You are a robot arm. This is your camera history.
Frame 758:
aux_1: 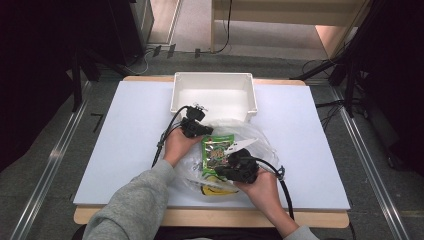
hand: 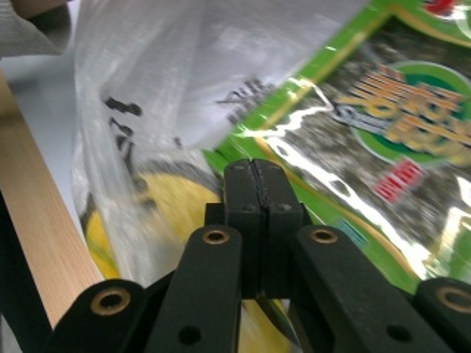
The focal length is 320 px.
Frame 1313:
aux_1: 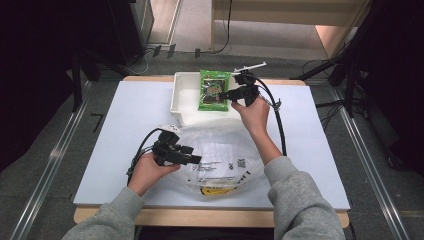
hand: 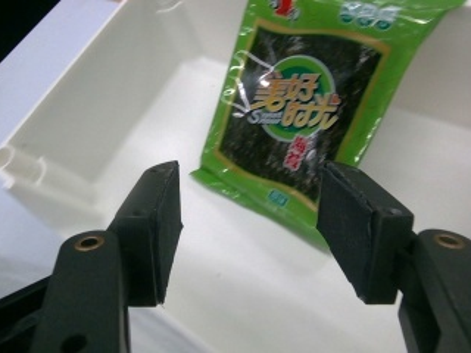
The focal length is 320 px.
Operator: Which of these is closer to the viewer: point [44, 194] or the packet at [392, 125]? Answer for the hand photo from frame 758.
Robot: the packet at [392, 125]
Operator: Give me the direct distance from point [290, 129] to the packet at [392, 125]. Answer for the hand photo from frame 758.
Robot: 4.3 cm
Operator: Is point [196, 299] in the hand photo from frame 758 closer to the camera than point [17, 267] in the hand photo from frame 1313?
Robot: yes
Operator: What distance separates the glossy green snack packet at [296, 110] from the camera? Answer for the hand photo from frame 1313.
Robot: 19.3 cm
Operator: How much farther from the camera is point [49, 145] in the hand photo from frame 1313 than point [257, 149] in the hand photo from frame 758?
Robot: 7.8 cm
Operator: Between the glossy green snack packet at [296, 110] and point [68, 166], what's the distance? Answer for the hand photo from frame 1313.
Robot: 17.6 cm
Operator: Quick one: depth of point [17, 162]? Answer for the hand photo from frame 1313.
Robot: 20.2 cm
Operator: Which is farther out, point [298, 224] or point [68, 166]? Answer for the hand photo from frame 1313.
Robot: point [68, 166]
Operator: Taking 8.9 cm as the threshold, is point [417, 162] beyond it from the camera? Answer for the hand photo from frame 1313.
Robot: yes
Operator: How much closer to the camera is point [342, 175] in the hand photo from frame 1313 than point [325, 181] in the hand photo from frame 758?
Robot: 4.6 cm
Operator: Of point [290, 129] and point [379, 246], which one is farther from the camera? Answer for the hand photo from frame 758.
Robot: point [290, 129]
